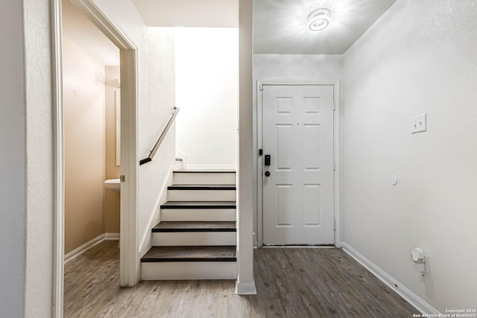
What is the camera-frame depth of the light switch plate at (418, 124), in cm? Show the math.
Opposite edges: (419, 115), (419, 132)
Actual size parallel to the image plane ≈ 12.7 cm
Size in pixels = 132 − 115 = 17 px
Focal length ≈ 220 px
Distance = focal length × actual size ÷ size in pixels = 220 × 12.7 ÷ 17 = 164.4 cm
